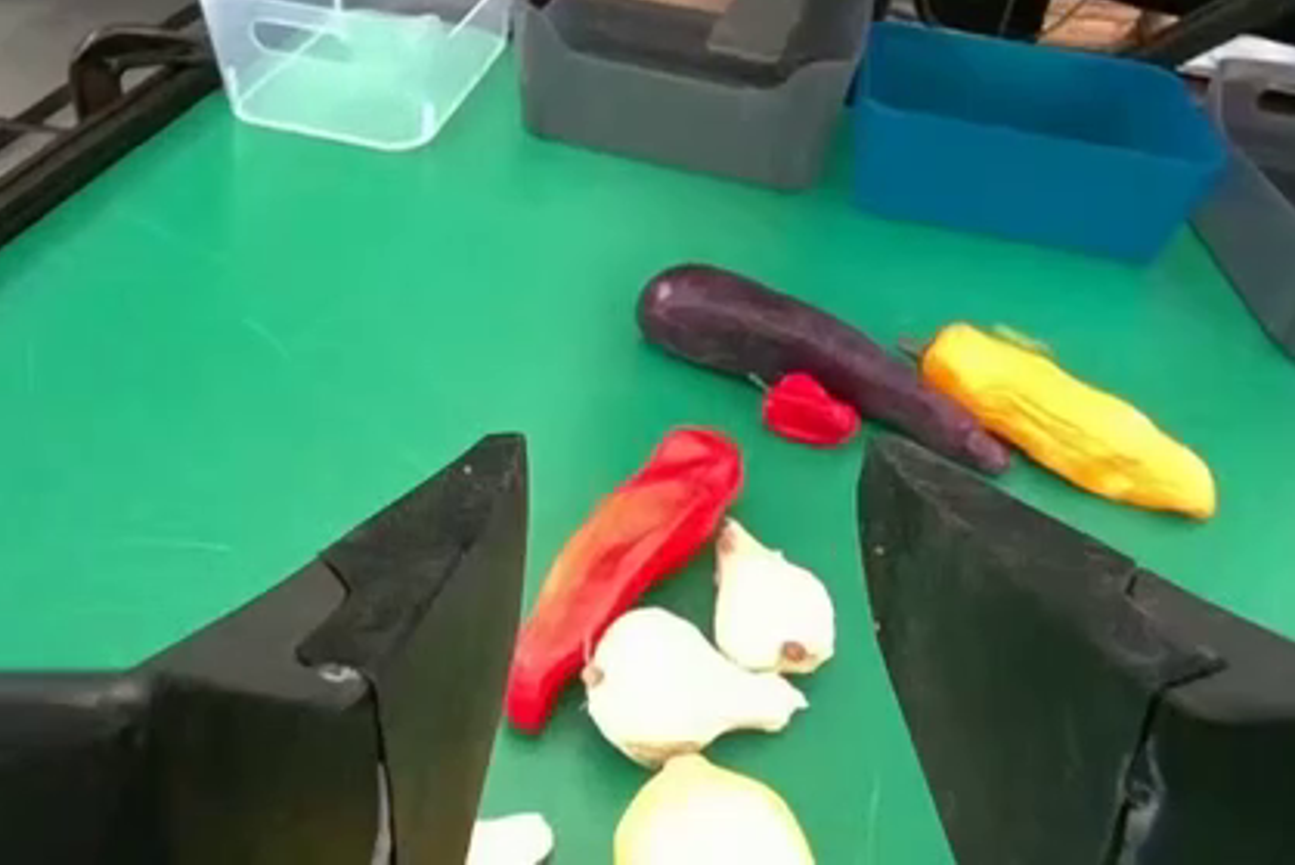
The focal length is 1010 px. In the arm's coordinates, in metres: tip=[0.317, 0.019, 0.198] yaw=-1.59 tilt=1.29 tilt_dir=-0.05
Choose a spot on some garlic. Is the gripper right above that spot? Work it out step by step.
Garlic: pixel (680, 677)
Going straight down, the gripper lands: below the image
Offset right in the image ≈ 0.029 m
Offset up in the image ≈ 0.093 m
Image right, in the arm's axes = (cos(yaw), sin(yaw)) = (cos(-1.59), sin(-1.59)) = (-0.019, -1.000)
Image up, in the arm's axes = (-sin(yaw), cos(yaw)) = (1.000, -0.019)
Move = offset right × image right + offset up × image up = 0.029 × (-0.019, -1.000) + 0.093 × (1.000, -0.019) = (0.092, -0.031) m
New position = tip + move = (0.317, 0.019) + (0.092, -0.031) = (0.409, -0.012) m
Distance to move = √(0.092² + (-0.031)²) = 0.097 m
Lined up (within 0.02 m)? 0.097 ≥ 0.02, so no
